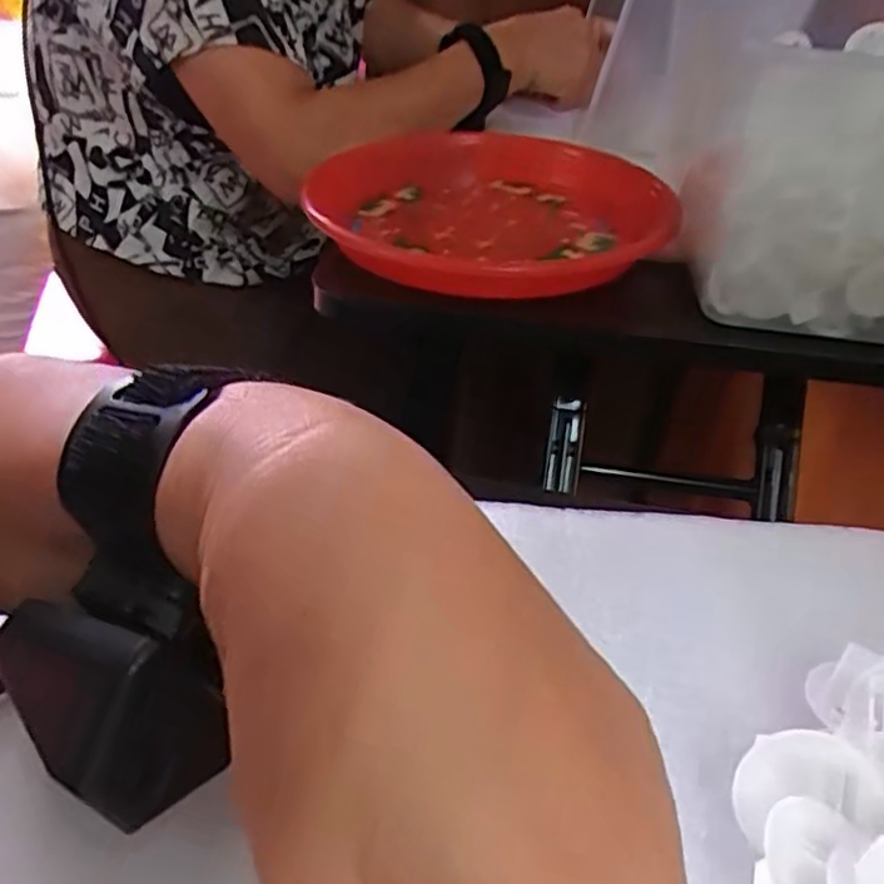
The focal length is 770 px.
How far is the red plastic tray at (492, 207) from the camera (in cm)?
51.5
